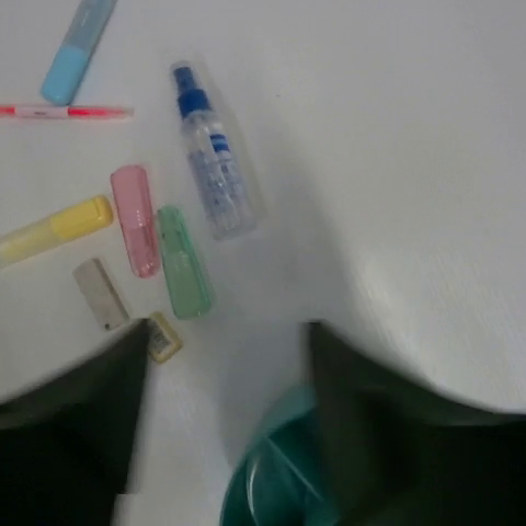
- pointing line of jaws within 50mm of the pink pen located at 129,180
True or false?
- False.
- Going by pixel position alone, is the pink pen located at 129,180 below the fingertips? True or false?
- False.
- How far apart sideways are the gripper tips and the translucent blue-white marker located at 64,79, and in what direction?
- Left: 130mm.
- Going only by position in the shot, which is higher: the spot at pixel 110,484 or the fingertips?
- The fingertips.
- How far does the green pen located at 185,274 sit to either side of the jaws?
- Left: 33mm.
